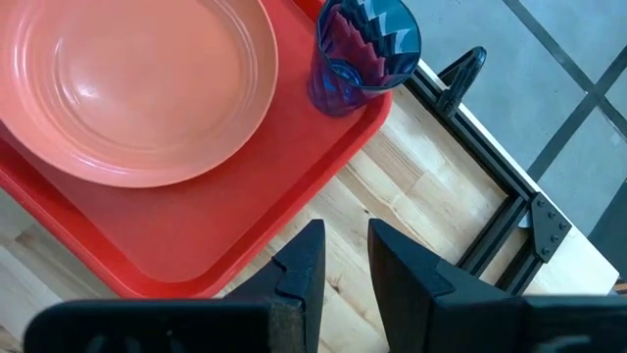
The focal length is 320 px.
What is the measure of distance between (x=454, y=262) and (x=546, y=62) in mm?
1628

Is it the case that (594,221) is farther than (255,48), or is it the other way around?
(594,221)

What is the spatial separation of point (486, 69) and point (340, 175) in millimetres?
1411

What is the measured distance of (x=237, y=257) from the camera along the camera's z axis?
306mm

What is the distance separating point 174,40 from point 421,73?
0.278 m

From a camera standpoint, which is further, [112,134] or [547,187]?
[547,187]

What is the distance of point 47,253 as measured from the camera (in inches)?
11.42

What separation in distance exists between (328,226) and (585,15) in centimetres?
205.1

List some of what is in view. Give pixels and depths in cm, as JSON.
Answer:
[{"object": "cup", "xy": [362, 54], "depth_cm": 31.4}]

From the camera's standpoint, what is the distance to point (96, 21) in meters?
0.315

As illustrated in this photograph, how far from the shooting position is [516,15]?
152.4 centimetres

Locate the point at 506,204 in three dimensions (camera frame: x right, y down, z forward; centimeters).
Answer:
(23.1, 3.3, 38.9)

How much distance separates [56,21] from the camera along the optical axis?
0.300 metres

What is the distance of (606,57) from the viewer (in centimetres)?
161.1

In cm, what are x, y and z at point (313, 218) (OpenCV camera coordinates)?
(-0.7, 4.4, 34.6)

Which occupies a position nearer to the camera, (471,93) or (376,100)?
(376,100)

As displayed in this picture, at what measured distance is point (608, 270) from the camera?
41.5 centimetres

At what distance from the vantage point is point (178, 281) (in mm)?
309
